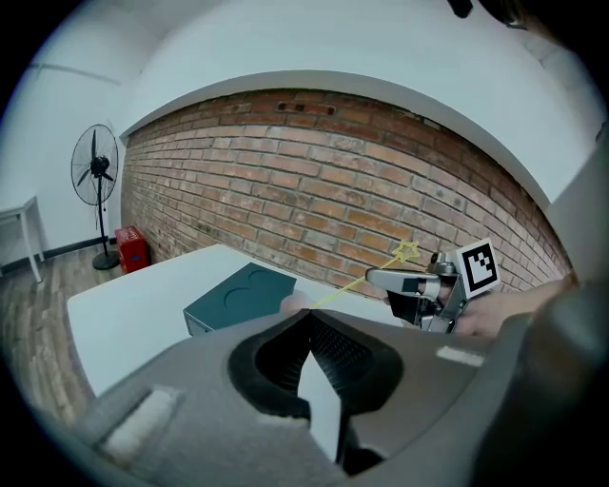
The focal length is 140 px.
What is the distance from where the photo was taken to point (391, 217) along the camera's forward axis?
0.430 m

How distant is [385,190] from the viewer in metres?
0.418

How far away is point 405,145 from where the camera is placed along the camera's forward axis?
368mm

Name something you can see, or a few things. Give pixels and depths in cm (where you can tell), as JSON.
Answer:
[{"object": "box", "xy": [238, 296], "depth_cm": 26.6}, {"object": "star", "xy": [408, 250]}]

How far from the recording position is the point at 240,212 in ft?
1.831

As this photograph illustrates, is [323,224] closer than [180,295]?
No

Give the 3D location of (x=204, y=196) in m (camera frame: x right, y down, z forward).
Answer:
(-0.489, -0.218, 0.593)

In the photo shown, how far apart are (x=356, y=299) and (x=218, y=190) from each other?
0.725m

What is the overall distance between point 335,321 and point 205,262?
0.519 m

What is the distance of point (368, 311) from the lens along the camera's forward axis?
0.429 metres

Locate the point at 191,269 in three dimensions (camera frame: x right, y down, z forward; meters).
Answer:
(-0.360, 0.089, 0.381)

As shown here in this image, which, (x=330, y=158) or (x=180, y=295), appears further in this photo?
(x=330, y=158)

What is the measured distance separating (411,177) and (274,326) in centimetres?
54.7

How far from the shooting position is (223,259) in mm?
501

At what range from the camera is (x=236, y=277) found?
1.047 feet

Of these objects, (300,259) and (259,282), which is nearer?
(259,282)

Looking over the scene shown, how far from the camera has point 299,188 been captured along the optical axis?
0.484 metres

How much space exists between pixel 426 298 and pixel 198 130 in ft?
3.483
